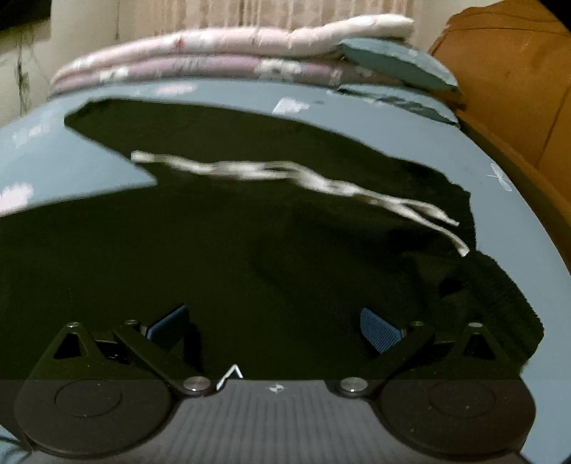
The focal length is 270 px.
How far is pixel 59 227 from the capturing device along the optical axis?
193mm

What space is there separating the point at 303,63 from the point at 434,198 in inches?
30.33

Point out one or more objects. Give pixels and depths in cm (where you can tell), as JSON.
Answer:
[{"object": "curtain", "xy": [228, 14]}, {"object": "blue-grey sheet", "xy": [500, 221], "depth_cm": 27.8}]

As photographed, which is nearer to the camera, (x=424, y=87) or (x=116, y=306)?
(x=116, y=306)

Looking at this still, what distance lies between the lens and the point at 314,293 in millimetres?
166

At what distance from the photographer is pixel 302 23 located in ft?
5.435

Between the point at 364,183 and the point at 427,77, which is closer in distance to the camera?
the point at 364,183

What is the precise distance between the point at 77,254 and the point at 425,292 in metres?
0.273

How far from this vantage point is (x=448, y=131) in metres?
0.609

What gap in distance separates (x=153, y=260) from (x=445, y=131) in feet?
2.576

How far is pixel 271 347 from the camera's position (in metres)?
0.141

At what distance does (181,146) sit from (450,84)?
85.8 cm

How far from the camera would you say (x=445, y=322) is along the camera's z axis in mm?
144

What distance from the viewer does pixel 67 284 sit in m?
0.156

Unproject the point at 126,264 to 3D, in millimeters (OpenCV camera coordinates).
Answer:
(-113, 15, 174)

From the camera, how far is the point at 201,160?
0.981 ft

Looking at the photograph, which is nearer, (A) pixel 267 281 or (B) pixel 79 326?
(B) pixel 79 326

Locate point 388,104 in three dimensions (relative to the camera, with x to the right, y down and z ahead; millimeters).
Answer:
(357, -453, 717)
